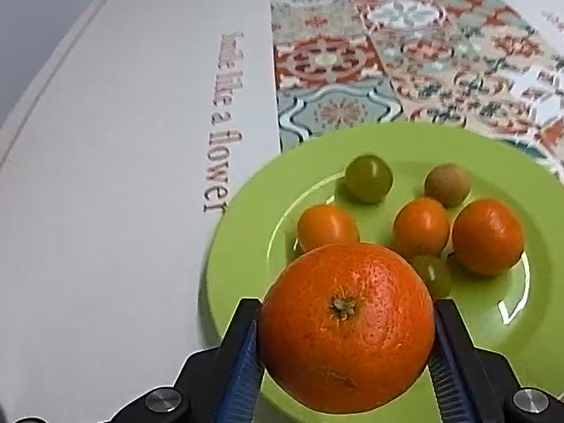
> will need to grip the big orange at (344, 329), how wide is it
The big orange at (344, 329): about 3.7 cm.
